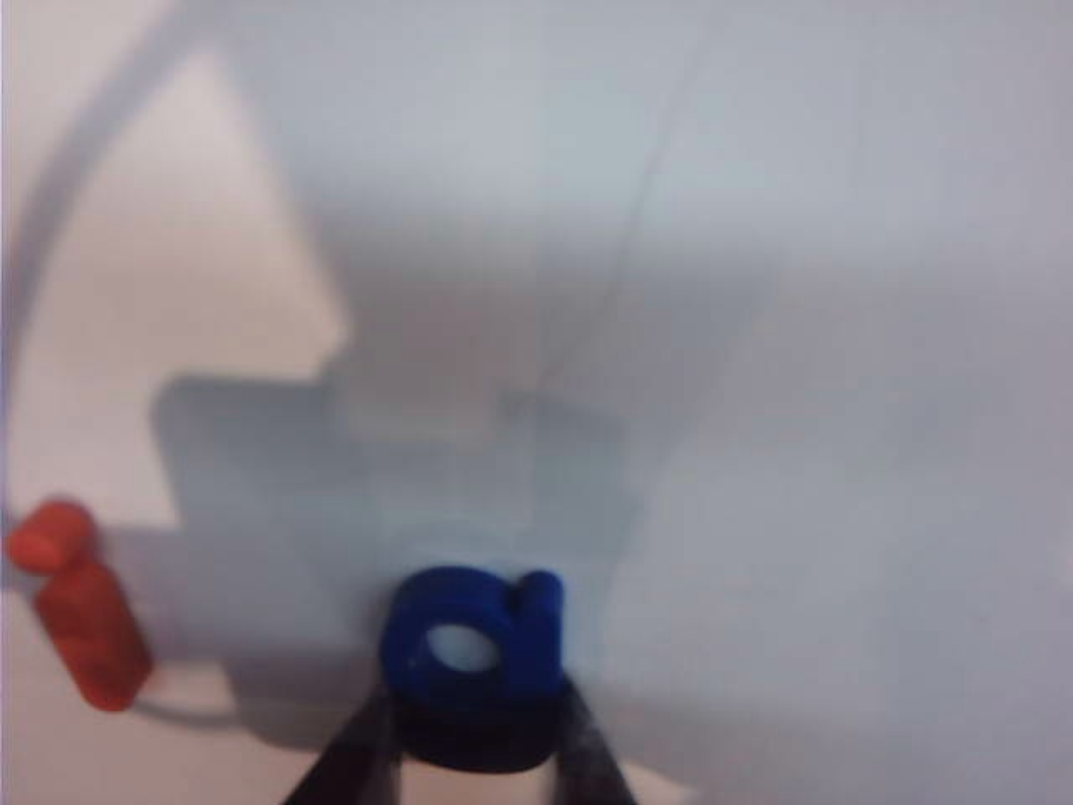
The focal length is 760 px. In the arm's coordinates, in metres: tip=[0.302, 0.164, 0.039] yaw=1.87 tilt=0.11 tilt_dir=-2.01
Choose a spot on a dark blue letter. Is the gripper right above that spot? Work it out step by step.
Dark blue letter: at (473, 663)
Going straight down, the gripper lands at: (474, 696)
Gap right in the picture ≈ -0.001 m
Gap up in the picture ≈ 0.001 m
Picture right, in the arm's axes = (cos(yaw), sin(yaw)) = (cos(1.87), sin(1.87)) = (-0.295, 0.956)
Picture up, in the arm's axes = (-sin(yaw), cos(yaw)) = (-0.956, -0.295)
Move = gap right · picture right + gap up · picture up = -0.001 · (-0.295, 0.956) + 0.001 · (-0.956, -0.295) = (-0.001, -0.001) m
New position = tip + move = (0.302, 0.164) + (-0.001, -0.001) = (0.301, 0.163) m
Length of the move = √((-0.001)² + (-0.001)²) = 0.001 m
Lined up (within 0.02 m)? 0.001 < 0.02, so yes
